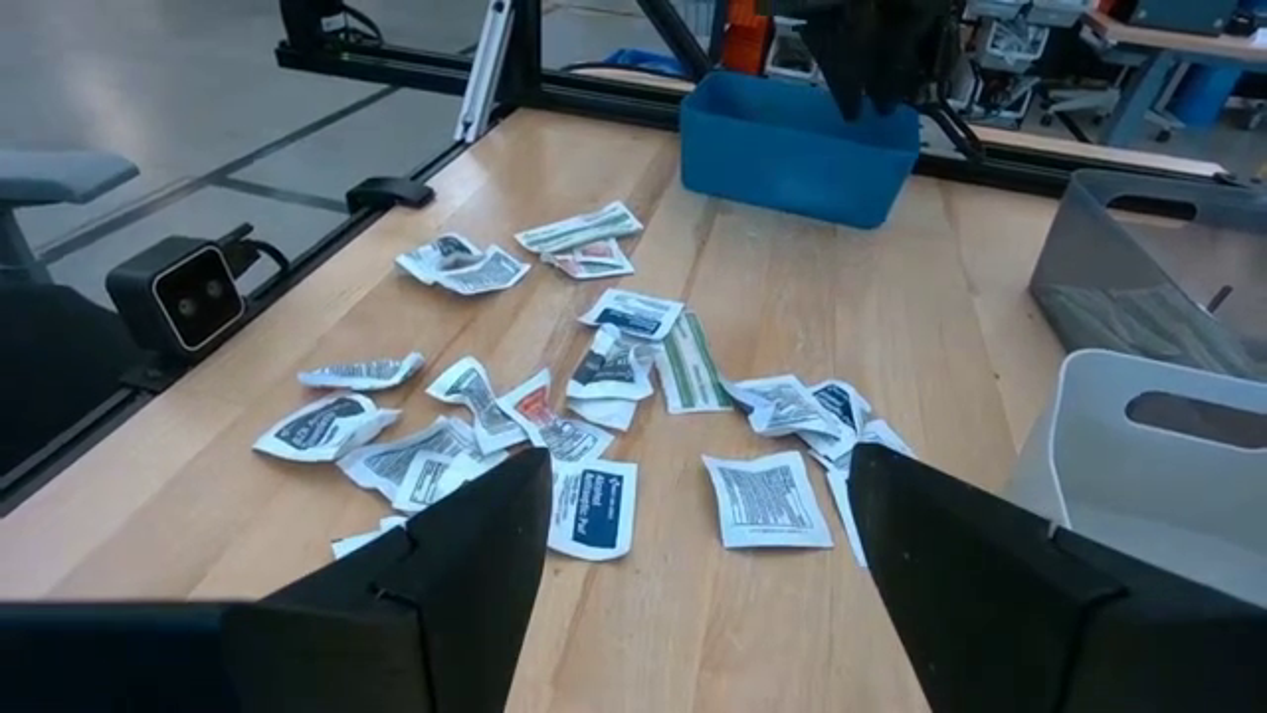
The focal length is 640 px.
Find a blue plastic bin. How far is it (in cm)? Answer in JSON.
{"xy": [777, 155], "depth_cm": 49.1}
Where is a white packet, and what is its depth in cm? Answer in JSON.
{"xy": [767, 506], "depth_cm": 27.9}
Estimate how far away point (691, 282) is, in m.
0.43
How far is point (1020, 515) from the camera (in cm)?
7.6
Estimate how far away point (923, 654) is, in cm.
8.4
